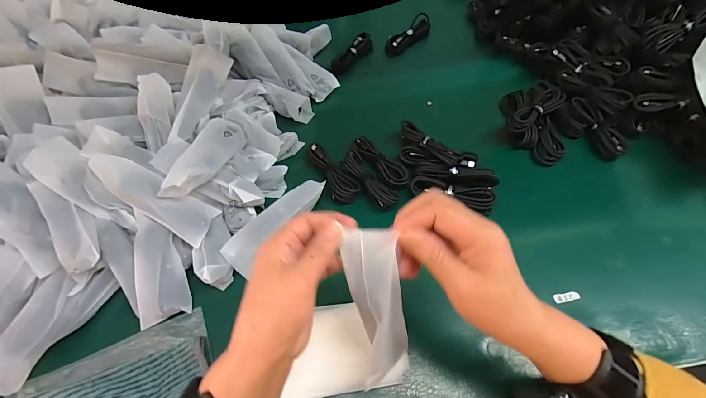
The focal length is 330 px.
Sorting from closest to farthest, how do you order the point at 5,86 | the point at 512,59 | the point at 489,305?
1. the point at 489,305
2. the point at 5,86
3. the point at 512,59

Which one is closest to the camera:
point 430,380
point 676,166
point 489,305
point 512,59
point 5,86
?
point 489,305

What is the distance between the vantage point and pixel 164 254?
40.2cm

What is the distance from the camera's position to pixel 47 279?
379 millimetres

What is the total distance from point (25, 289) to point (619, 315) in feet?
2.189

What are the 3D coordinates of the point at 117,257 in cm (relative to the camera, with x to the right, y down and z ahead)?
(-28.0, 6.9, 39.3)

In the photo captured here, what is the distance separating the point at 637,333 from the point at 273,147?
490 mm

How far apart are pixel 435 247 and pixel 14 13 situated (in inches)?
30.72

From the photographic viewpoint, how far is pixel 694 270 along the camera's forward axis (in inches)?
15.17

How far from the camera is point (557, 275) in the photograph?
0.398 metres

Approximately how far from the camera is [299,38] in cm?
60.1

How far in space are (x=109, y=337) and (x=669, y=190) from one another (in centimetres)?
83.6

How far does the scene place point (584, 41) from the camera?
0.552 meters

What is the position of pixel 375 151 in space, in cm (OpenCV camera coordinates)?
(3.4, -7.1, 49.6)

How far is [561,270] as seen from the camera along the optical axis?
1.310 ft

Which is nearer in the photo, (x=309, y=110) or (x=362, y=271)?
(x=362, y=271)

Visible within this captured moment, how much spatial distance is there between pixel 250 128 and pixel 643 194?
1.998 ft

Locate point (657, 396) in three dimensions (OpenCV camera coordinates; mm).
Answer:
(208, 135, 226)

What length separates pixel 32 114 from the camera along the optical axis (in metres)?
0.423

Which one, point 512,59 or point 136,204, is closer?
point 136,204

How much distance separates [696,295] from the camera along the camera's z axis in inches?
14.45

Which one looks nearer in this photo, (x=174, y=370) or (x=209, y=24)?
(x=174, y=370)

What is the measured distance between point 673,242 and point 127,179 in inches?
26.18
